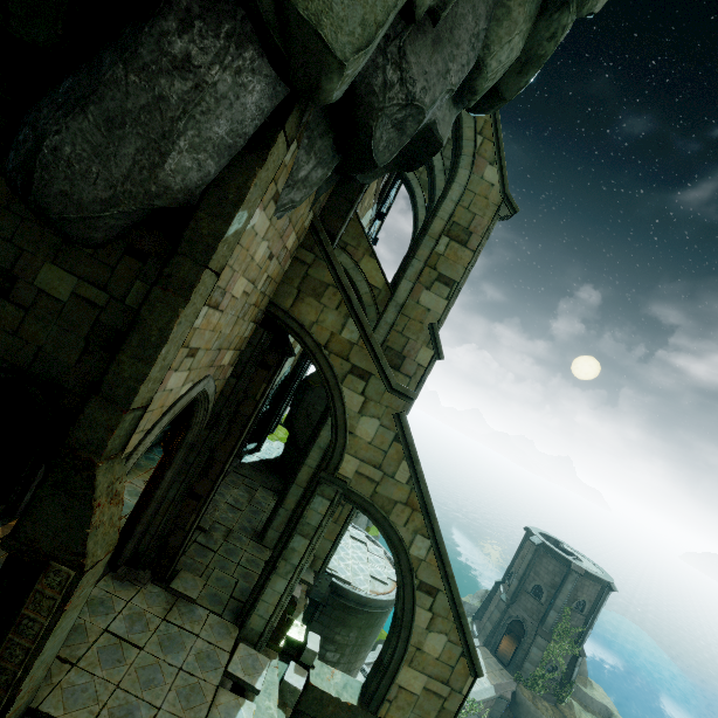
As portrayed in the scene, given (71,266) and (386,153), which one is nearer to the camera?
(71,266)

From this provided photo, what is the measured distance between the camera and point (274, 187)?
6309mm

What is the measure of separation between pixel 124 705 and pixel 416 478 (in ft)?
23.7

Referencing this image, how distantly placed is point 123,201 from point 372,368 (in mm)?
6393

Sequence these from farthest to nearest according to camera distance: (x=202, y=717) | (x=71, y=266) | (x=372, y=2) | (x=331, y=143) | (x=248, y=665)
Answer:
1. (x=248, y=665)
2. (x=202, y=717)
3. (x=331, y=143)
4. (x=71, y=266)
5. (x=372, y=2)

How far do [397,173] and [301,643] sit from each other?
76.2ft

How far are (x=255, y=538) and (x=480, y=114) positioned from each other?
602 inches

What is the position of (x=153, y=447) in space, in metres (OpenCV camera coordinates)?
(-9.05, 3.90, 16.60)

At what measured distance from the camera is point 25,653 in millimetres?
5460

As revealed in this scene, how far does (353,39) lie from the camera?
4.75 meters

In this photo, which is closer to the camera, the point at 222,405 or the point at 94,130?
the point at 94,130

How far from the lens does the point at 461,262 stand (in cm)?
1411

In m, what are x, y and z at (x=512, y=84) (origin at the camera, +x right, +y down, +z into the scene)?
(3.52, -6.27, 8.47)

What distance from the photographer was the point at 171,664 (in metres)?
8.06

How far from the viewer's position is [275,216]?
705 cm

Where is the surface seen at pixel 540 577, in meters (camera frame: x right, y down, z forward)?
(14.75, 17.68, 30.50)

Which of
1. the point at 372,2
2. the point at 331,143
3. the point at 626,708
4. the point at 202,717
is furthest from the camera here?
the point at 626,708

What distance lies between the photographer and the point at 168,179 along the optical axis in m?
5.13

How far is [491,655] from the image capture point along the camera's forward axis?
30.3m

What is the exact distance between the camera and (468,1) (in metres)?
6.56

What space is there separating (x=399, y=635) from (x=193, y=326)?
9.52 metres

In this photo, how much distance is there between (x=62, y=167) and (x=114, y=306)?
1.90 m

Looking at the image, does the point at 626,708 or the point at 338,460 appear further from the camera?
the point at 626,708
